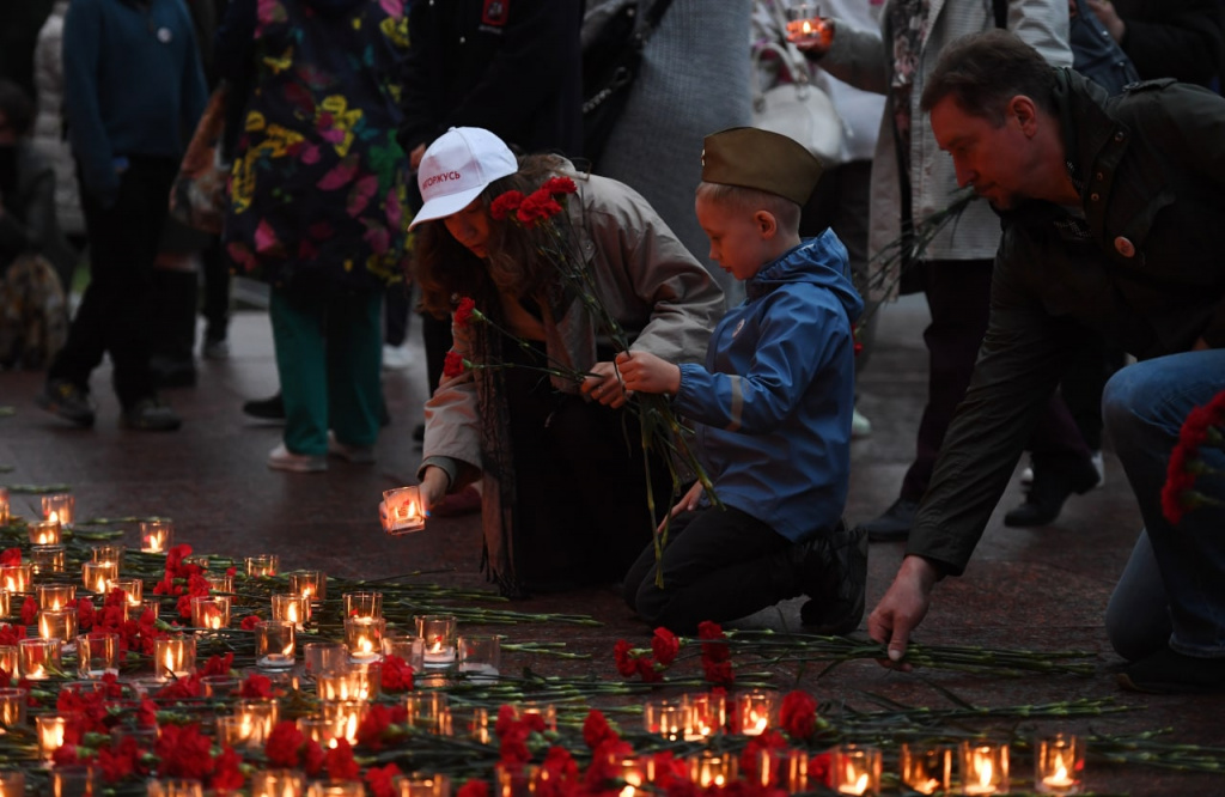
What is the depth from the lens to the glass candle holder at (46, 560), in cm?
850.0
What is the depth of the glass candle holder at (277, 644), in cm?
682.8
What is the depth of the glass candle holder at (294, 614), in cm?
737.9
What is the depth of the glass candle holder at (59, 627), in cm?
705.9
